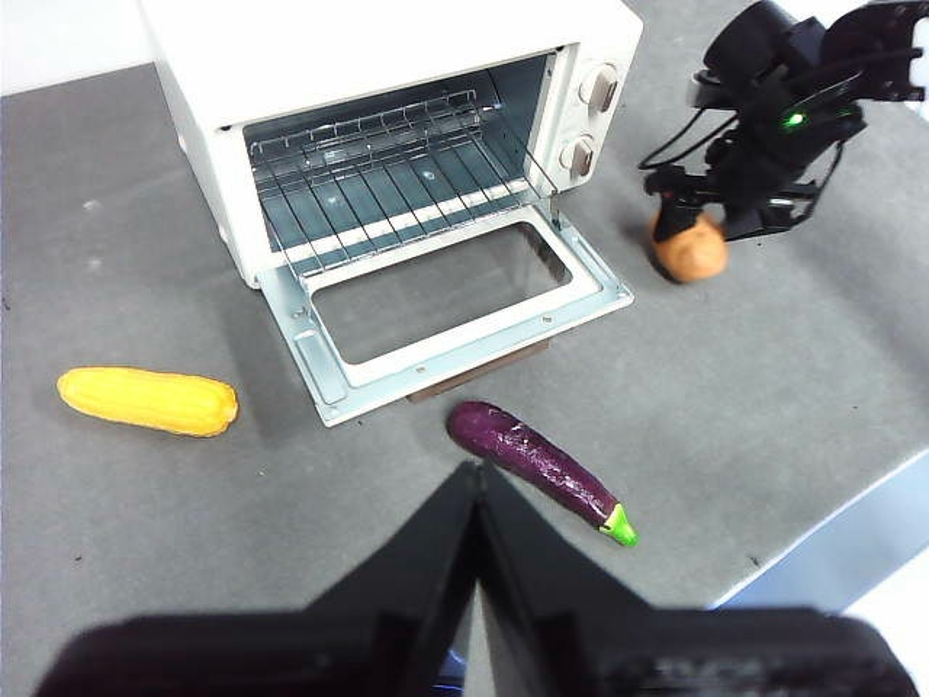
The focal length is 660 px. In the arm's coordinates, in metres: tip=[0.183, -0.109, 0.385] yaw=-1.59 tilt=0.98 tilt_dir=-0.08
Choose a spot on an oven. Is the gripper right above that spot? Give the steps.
Oven: at (363, 44)
Going straight down, the gripper lands: below the picture
Offset right in the picture ~ -0.068 m
Offset up in the picture ~ 0.412 m
Picture right, in the arm's axes = (cos(yaw), sin(yaw)) = (cos(-1.59), sin(-1.59)) = (-0.019, -1.000)
Picture up, in the arm's axes = (-sin(yaw), cos(yaw)) = (1.000, -0.019)
Move = offset right * picture right + offset up * picture up = -0.068 * (-0.019, -1.000) + 0.412 * (1.000, -0.019) = (0.413, 0.060) m
Target = tip + move = (0.183, -0.109) + (0.413, 0.060) = (0.596, -0.049) m
Distance to move = sqrt(0.413**2 + 0.060**2) = 0.417 m
Lined up (within 0.02 m)? 0.417 >= 0.02, so no
